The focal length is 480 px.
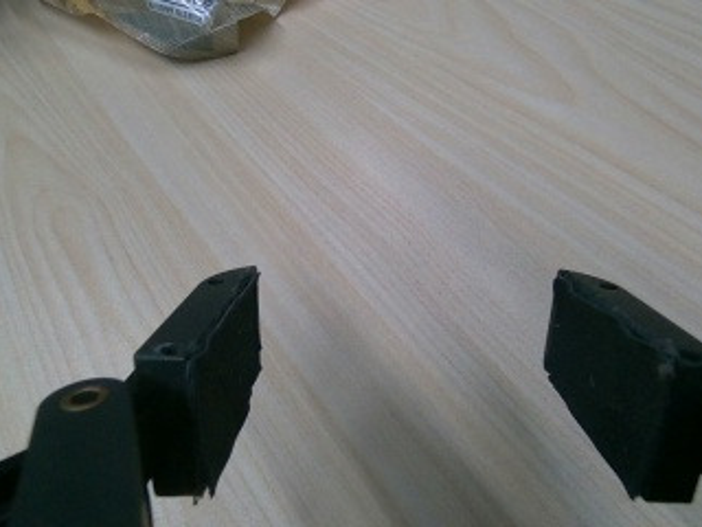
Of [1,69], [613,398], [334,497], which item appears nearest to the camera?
[613,398]

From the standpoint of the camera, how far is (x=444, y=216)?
0.151 m

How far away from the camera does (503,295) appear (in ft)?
0.446

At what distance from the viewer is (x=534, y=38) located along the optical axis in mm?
184

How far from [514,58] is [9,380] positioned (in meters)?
0.205

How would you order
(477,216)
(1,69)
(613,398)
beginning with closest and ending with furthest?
(613,398) → (477,216) → (1,69)

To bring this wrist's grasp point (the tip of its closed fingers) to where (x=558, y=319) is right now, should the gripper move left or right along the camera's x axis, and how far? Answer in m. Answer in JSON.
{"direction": "right", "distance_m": 0.029}

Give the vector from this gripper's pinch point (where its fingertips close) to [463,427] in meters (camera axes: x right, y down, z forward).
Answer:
(0.019, 0.035, 0.009)

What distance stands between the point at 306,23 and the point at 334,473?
182 mm

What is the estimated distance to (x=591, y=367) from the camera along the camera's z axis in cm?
8.0

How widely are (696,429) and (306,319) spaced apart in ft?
0.324

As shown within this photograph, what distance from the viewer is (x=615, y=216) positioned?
14.2 centimetres

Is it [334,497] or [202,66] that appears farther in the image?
[202,66]

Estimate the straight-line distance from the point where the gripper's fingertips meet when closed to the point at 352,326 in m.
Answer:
0.030

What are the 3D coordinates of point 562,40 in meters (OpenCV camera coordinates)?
(0.081, -0.085, 0.181)

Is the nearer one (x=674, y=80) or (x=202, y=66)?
(x=674, y=80)

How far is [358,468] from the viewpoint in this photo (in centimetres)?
12.0

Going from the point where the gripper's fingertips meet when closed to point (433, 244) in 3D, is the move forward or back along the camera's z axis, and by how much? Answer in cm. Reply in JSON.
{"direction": "forward", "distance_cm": 3.5}

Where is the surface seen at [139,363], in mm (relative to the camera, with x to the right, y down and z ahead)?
(-28, 13, 64)

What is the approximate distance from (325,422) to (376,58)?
0.141m

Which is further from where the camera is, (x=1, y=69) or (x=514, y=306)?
(x=1, y=69)

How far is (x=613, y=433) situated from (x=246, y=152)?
0.147m

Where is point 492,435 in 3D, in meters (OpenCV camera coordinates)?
(0.035, 0.043, 0.119)

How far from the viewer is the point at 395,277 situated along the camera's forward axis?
0.144 m

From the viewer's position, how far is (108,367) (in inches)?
5.65

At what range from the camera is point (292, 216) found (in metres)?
0.160

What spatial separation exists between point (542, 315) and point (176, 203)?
127 mm
